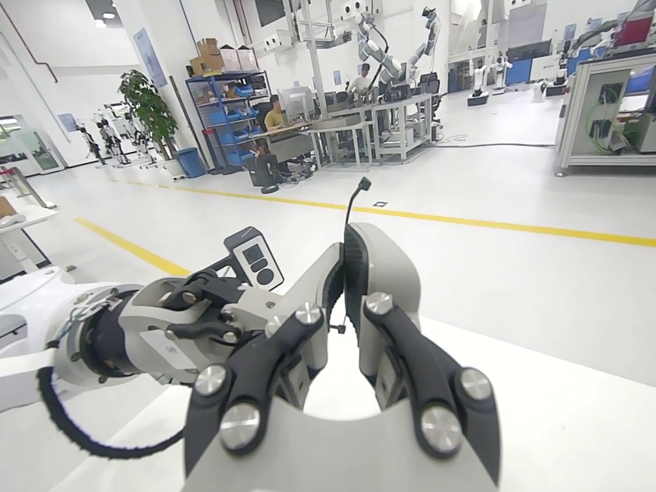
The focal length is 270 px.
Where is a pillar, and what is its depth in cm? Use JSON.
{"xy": [132, 7], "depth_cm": 389.9}
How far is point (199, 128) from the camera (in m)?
4.662
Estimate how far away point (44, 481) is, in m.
0.949
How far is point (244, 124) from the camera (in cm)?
466.1
